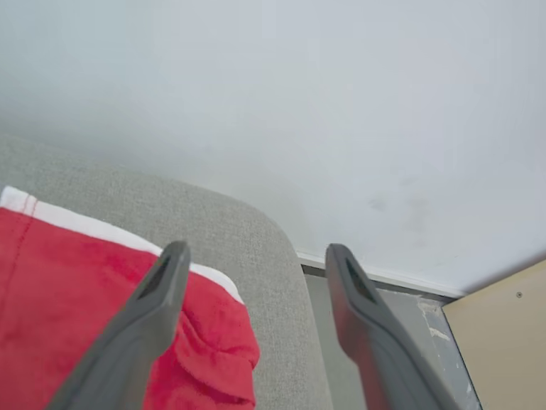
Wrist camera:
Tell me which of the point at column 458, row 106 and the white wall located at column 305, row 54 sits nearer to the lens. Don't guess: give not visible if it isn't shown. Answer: white wall located at column 305, row 54
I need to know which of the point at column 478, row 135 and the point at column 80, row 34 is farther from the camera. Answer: point at column 478, row 135
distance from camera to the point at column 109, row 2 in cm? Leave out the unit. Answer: 31.8
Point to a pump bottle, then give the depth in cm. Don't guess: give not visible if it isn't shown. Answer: not visible
